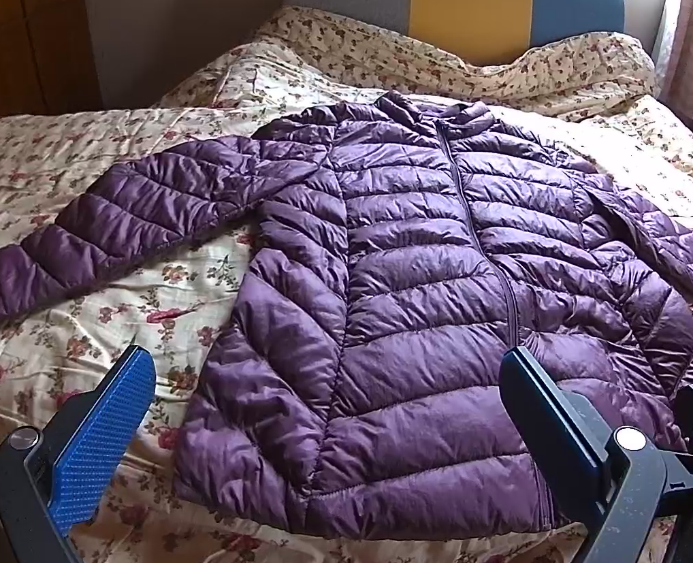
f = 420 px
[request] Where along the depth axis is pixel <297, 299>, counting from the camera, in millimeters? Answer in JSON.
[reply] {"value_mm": 335}
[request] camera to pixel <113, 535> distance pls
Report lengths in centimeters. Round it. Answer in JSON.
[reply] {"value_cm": 25}
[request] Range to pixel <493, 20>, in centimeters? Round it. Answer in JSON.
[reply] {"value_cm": 101}
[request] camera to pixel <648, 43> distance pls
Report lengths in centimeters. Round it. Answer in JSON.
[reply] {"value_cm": 116}
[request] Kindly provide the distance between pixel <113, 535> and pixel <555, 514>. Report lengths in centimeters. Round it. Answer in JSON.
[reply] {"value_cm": 32}
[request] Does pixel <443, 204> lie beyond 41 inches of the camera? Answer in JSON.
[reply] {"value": false}
